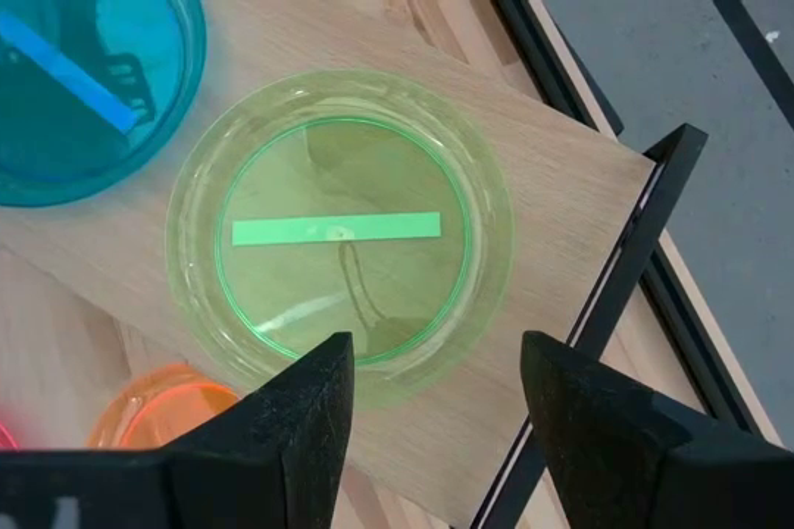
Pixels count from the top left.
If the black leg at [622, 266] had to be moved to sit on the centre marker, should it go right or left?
left
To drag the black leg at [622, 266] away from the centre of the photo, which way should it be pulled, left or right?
right
